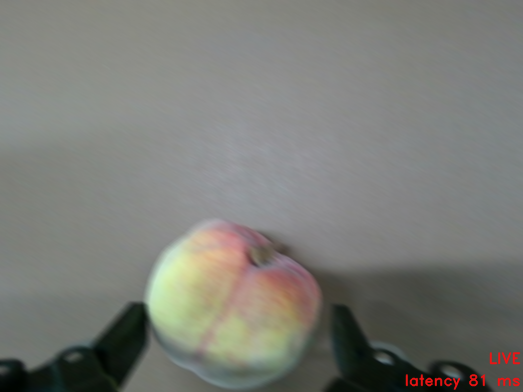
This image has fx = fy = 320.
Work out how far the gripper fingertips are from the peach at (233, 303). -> 4.1cm
